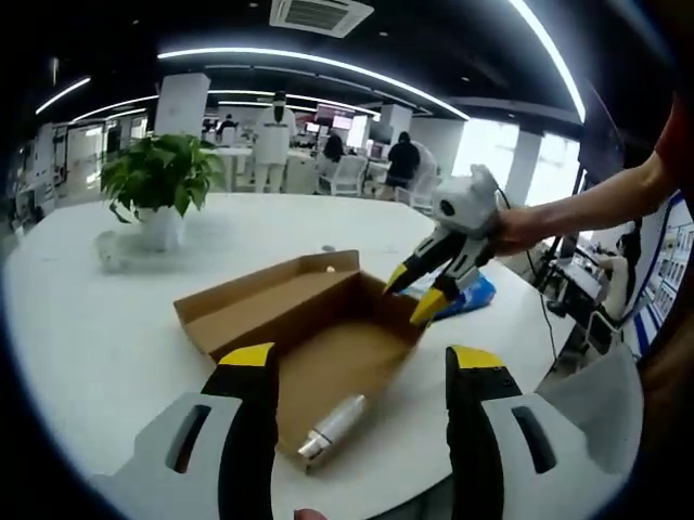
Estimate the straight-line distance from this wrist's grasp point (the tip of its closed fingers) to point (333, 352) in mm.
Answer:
238

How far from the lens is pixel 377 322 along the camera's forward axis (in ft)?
1.328

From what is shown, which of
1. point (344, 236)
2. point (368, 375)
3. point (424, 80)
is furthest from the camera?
point (424, 80)

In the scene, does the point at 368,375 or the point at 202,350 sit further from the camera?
the point at 368,375

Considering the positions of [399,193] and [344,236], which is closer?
[344,236]

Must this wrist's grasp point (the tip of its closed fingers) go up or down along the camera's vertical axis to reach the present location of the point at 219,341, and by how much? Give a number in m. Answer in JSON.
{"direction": "down", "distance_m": 0.054}

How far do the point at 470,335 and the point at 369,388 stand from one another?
262mm

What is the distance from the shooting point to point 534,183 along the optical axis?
12.005 ft

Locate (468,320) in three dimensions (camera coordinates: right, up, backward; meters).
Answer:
(0.260, -0.161, -0.469)

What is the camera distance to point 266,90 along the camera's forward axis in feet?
15.796

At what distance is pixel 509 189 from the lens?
4225 mm

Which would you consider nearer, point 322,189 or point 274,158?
point 274,158

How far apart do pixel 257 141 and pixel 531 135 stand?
17.581ft

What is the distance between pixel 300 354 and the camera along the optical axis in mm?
315

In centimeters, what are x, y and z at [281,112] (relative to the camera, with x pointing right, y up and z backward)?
(-88.5, 163.6, -225.7)

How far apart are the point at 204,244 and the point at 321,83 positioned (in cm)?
619.7

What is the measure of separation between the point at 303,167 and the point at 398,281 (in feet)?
10.316

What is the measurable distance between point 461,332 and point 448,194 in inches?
12.63

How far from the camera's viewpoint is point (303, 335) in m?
0.325

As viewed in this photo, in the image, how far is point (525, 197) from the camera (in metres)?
3.892

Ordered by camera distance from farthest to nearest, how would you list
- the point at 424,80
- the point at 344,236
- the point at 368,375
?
the point at 424,80 > the point at 344,236 > the point at 368,375

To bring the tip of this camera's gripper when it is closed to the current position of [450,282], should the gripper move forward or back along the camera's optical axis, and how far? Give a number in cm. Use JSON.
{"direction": "forward", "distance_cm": 11.8}

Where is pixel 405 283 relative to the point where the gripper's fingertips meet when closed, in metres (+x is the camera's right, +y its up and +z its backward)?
(0.067, 0.007, -0.174)

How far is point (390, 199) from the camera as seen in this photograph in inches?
140.23

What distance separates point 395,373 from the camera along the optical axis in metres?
0.313

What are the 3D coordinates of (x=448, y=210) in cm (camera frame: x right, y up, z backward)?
(11.1, 4.8, -25.9)

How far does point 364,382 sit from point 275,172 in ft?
9.566
